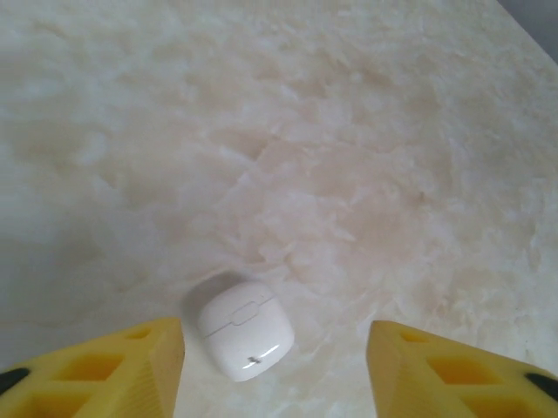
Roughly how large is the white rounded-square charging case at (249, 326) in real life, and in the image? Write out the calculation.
Actual size ≈ 4.6 cm
Endpoints: (209, 354), (282, 305)
Apparent size = √((282 − 209)² + (354 − 305)²) = 88 px
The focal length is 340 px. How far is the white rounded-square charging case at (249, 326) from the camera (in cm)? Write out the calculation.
Depth = focal length × actual size ÷ apparent size = 340 × 4.6 ÷ 88 = 17.8 cm
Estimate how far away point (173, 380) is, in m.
0.09
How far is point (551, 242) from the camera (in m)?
0.31
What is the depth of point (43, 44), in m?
0.23
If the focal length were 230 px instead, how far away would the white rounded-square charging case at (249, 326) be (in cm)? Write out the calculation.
Depth = focal length × actual size ÷ apparent size = 230 × 4.6 ÷ 88 = 12.0 cm
